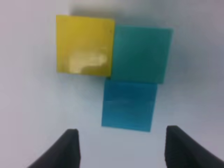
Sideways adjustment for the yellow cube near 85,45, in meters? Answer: 0.020 left
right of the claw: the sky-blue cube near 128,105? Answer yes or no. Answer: Yes.
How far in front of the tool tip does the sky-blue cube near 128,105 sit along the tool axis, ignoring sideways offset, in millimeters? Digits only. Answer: 40
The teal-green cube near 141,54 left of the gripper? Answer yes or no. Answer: No.
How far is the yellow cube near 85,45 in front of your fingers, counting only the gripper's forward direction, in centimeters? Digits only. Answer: 4.7
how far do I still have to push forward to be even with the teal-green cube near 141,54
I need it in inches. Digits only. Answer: 1.7
